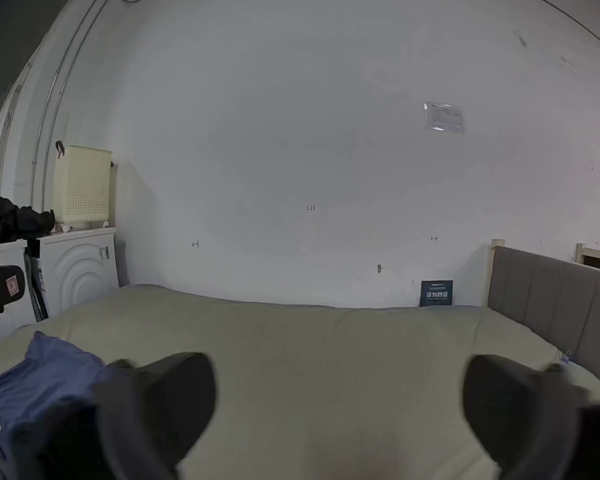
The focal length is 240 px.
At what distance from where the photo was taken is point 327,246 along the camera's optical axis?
3.754ft

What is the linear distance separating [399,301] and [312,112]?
104.8 centimetres

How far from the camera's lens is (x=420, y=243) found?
106.6 centimetres

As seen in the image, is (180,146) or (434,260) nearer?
(434,260)

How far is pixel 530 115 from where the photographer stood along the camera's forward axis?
857 millimetres

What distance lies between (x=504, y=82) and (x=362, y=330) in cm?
162.3

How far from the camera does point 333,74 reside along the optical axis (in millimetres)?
1058

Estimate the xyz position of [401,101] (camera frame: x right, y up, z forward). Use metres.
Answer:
(0.487, 0.713, 1.014)

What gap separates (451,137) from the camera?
986mm

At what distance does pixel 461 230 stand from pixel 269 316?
1010mm

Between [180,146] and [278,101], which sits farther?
[180,146]

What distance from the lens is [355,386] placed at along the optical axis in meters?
0.528

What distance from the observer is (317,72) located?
1.071 metres

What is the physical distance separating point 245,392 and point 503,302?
106.3cm

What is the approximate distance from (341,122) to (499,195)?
0.922 metres

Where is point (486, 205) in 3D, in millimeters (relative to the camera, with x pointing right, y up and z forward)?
(952, 186, 981)

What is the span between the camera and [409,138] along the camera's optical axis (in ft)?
3.374

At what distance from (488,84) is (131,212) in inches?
91.70

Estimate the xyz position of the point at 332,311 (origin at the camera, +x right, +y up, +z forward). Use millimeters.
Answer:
(141, -328, 1066)

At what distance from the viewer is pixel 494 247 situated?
3.044 ft
